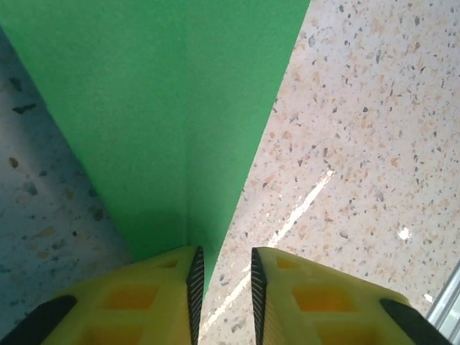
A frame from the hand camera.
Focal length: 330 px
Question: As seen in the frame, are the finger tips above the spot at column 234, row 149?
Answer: no

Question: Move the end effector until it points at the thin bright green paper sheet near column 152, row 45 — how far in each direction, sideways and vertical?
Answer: left 19 millimeters and up 57 millimeters

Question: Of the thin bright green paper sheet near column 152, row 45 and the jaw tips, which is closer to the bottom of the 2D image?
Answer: the jaw tips

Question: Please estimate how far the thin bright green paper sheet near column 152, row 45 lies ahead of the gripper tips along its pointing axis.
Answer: 15 millimeters

